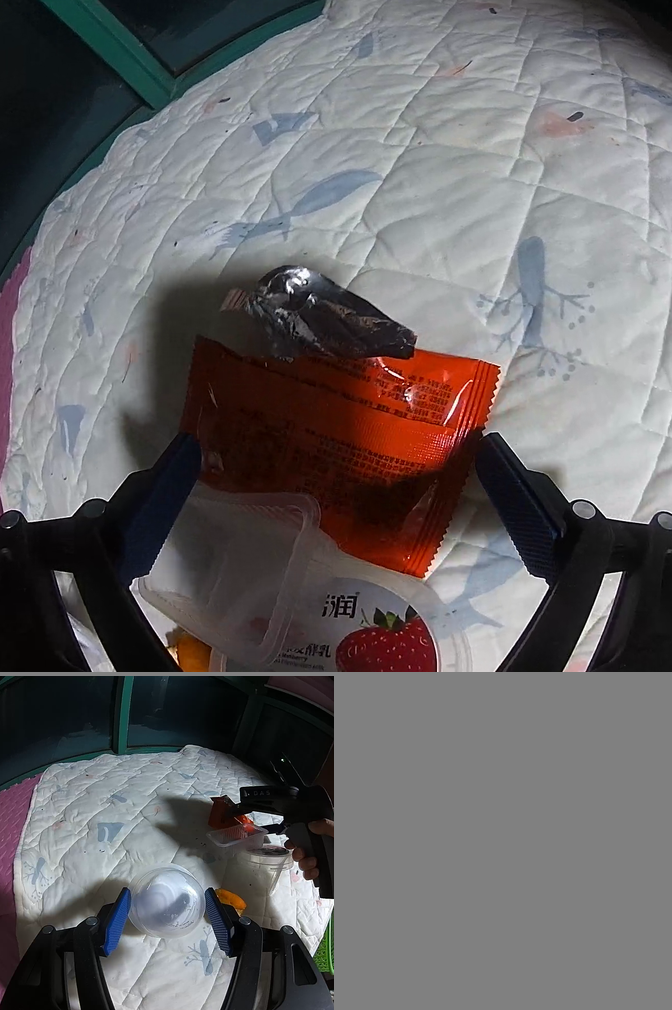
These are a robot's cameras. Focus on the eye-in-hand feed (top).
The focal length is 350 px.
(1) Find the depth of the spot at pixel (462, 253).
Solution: 138mm or so.
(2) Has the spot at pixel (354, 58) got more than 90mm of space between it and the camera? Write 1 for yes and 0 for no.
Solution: 1
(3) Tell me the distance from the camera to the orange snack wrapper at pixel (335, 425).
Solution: Approximately 116mm.
